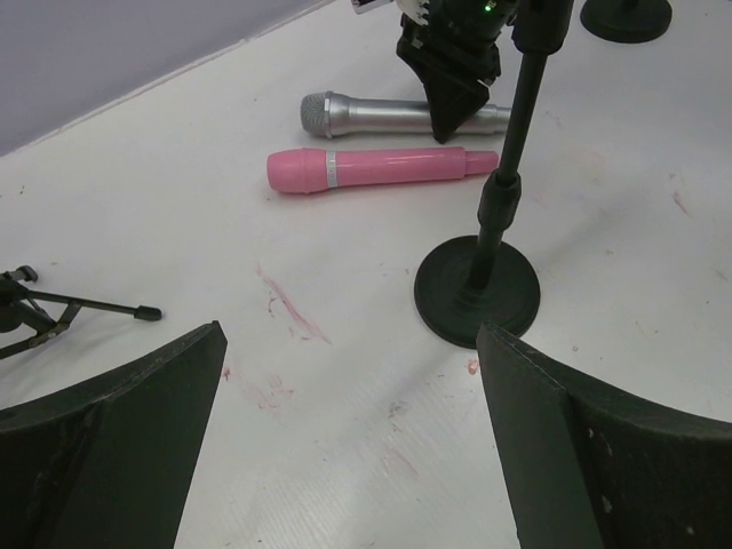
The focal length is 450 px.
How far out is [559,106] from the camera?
516mm

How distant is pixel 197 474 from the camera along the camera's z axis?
344 mm

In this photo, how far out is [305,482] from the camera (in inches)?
13.20

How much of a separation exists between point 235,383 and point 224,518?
10.2 centimetres

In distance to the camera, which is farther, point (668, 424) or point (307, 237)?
point (307, 237)

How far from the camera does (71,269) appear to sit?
45.3 centimetres

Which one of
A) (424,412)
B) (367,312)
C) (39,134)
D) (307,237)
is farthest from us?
(39,134)

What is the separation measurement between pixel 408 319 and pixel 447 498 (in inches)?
5.71

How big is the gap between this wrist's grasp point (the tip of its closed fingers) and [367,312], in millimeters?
254

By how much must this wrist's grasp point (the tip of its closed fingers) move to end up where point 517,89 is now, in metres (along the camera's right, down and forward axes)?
(0.080, -0.113, 0.071)

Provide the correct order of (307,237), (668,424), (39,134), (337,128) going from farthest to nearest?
(39,134) → (337,128) → (307,237) → (668,424)

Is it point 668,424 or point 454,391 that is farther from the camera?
point 454,391

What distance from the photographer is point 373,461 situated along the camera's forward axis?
33.9 centimetres

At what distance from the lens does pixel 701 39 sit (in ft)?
1.830

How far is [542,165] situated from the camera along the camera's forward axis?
474 millimetres

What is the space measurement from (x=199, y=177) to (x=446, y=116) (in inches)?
11.01

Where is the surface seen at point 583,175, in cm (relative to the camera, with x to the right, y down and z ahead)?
(22.3, -10.8, 46.2)

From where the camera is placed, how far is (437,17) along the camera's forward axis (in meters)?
0.388

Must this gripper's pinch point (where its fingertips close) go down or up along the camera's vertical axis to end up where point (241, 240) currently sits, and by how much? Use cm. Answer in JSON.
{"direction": "up", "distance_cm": 5.8}

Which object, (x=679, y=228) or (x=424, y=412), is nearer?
(x=424, y=412)

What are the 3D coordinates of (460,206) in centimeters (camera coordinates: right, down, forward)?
(9.3, -7.5, 45.5)

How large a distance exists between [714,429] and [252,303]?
386mm

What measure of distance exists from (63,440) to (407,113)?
46.1 centimetres

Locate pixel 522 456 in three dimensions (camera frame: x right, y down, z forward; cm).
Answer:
(3.7, 4.3, 10.8)

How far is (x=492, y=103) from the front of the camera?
52.7cm

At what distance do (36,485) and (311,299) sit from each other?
34.7 centimetres

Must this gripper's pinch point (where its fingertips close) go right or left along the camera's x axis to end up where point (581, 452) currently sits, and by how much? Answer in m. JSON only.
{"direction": "right", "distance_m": 0.044}
